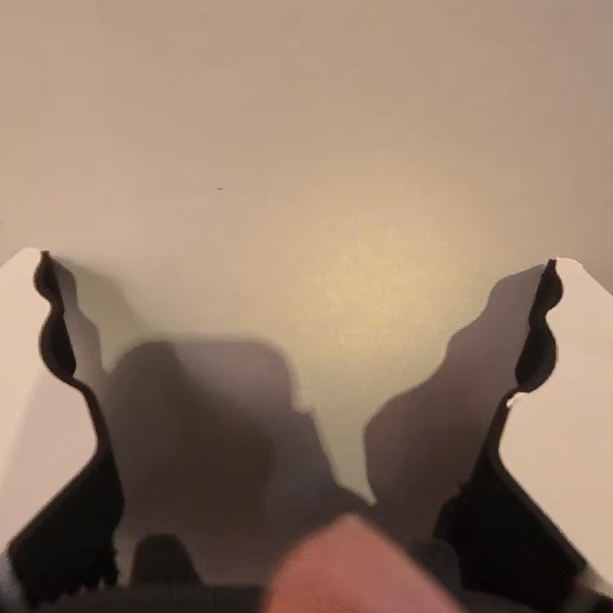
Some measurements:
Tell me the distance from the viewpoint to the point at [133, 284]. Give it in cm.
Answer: Approximately 13.5 centimetres.
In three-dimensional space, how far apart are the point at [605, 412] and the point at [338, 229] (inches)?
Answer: approx 3.1 inches
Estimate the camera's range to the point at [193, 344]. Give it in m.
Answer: The depth is 0.135 metres.
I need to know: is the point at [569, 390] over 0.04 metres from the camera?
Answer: Yes.
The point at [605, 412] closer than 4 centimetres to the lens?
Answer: No.
